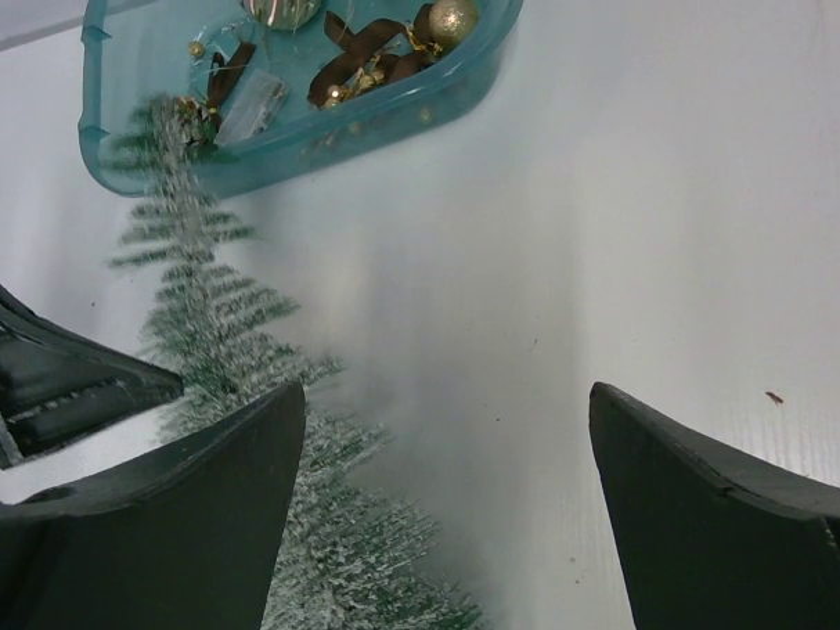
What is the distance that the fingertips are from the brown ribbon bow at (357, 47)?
38.4 cm

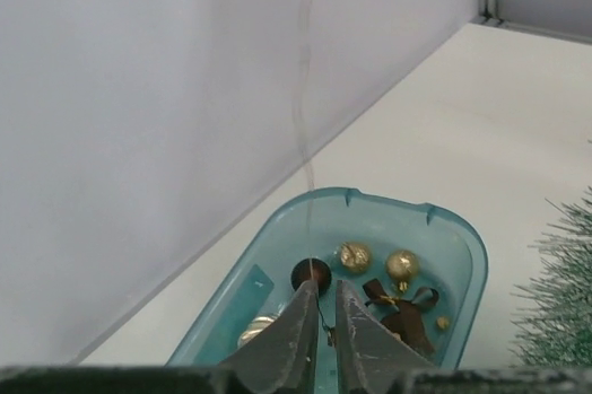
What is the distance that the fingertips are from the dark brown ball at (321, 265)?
36.3 cm

